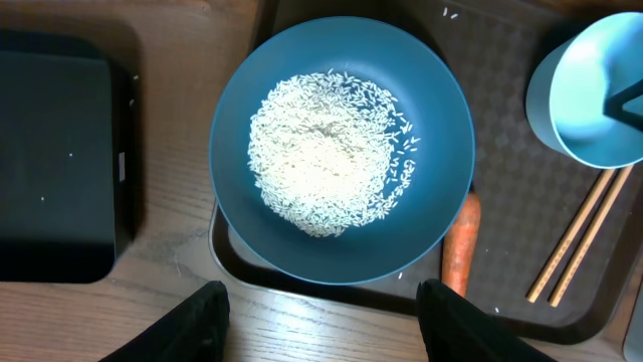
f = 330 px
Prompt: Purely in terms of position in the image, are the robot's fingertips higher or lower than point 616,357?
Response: Higher

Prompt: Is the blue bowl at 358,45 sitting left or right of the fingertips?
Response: Right

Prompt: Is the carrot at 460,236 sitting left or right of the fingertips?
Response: Right

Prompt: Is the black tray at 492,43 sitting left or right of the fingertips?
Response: Right

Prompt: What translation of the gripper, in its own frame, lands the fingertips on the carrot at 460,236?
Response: Right 12.2 cm, down 10.0 cm, forward 16.9 cm

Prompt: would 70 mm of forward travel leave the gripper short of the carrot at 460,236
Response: Yes

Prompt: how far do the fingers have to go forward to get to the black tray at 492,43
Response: 24.1 cm

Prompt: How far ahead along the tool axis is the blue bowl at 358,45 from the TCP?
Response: 21.3 cm

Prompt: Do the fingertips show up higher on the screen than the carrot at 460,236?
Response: No

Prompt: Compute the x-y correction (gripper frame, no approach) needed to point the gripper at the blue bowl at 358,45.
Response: Right 2.8 cm, up 5.5 cm

